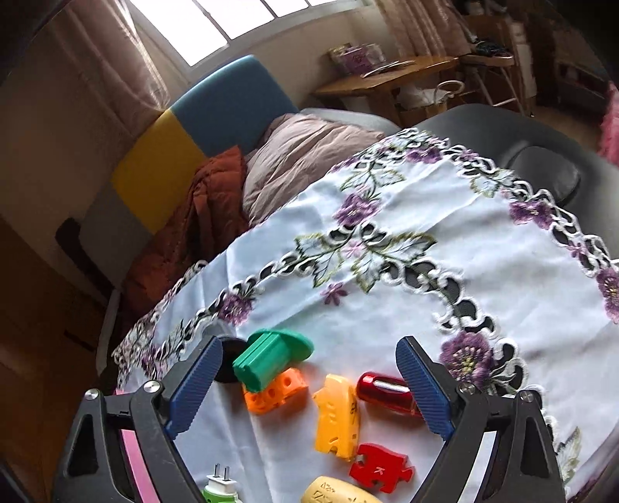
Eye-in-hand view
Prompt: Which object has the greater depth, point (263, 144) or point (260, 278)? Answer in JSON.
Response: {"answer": "point (263, 144)"}

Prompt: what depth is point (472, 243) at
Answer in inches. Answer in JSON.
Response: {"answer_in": 7.8}

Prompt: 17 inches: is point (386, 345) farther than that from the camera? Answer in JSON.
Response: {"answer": false}

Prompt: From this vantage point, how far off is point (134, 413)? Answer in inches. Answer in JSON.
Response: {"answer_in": 2.0}

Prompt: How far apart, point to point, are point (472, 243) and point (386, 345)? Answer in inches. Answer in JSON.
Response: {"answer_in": 5.3}

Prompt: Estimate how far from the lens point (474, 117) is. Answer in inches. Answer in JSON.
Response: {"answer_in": 11.9}

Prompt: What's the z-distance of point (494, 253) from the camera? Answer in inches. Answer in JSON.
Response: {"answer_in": 7.0}

